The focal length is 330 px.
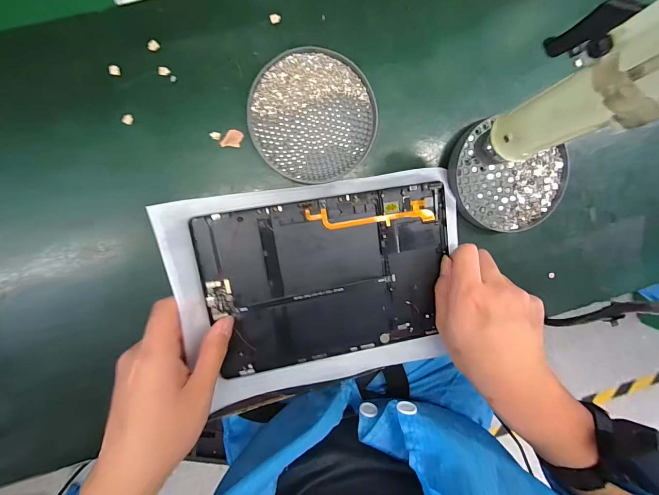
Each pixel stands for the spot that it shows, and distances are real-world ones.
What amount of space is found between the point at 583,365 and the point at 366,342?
4.318 ft

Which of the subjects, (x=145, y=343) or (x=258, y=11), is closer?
(x=145, y=343)

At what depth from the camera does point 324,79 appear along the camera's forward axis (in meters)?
0.30

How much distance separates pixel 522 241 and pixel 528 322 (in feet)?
0.35

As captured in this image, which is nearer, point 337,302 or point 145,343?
point 145,343

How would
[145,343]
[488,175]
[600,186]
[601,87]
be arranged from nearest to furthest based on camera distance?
[601,87], [145,343], [488,175], [600,186]

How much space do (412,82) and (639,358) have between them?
158.2 cm

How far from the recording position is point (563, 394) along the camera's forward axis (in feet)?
0.95

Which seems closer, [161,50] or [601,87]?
[601,87]

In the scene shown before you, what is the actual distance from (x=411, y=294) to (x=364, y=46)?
0.24 metres

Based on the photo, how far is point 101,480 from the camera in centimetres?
24.3

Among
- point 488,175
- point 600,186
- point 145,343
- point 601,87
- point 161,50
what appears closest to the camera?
point 601,87

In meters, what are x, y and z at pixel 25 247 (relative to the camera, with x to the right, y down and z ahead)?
(-0.274, 0.000, 0.298)

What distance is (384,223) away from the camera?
0.32 meters

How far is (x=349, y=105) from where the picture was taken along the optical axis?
306 mm

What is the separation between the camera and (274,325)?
1.051ft

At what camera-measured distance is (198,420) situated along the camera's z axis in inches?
10.48

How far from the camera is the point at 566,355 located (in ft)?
4.01

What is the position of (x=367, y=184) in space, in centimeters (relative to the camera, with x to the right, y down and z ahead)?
(3.5, -6.0, 31.2)

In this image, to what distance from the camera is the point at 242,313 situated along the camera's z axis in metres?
0.31

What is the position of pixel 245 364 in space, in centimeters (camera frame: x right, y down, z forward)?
(-8.1, 11.2, 31.9)

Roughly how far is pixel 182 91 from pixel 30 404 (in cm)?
34.6

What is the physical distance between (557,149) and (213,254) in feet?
1.14
